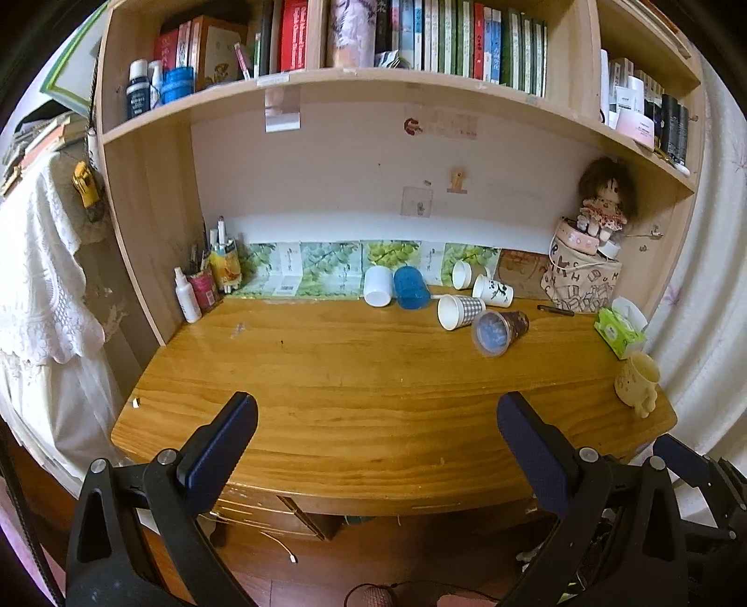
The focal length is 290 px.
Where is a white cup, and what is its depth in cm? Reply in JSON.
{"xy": [379, 279], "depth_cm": 63.1}
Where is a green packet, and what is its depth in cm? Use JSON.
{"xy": [621, 335], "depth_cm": 48.4}
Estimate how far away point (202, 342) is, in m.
0.523
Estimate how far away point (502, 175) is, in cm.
58.1
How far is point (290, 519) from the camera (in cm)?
47.2
